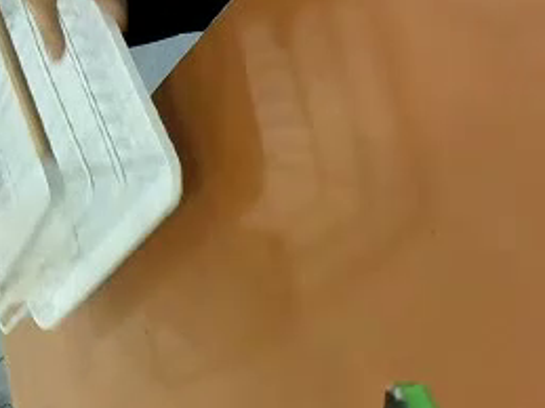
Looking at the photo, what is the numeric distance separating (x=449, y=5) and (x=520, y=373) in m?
0.25

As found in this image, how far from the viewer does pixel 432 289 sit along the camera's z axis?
0.52m

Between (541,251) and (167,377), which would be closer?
(541,251)

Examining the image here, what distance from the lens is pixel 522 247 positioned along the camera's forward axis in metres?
0.46

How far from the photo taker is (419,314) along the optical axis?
20.92 inches

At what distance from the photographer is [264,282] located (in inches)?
27.09

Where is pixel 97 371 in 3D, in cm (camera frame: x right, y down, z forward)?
(-23.9, 23.1, 101.4)

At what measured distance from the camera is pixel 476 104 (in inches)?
19.15

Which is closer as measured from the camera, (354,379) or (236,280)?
(354,379)

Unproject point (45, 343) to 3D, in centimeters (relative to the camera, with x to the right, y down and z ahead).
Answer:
(-37.2, 23.1, 120.1)

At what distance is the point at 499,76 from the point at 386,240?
0.15 meters

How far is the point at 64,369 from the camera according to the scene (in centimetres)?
112.9

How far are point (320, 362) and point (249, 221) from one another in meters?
0.15

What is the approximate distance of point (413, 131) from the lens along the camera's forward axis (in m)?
0.53

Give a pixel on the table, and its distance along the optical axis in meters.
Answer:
(453, 175), 0.504 meters

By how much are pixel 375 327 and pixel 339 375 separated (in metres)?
0.06

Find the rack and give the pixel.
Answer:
(64, 165)

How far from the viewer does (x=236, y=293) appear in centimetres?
72.3

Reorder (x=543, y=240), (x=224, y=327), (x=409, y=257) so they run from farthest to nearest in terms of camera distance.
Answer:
(x=224, y=327), (x=409, y=257), (x=543, y=240)
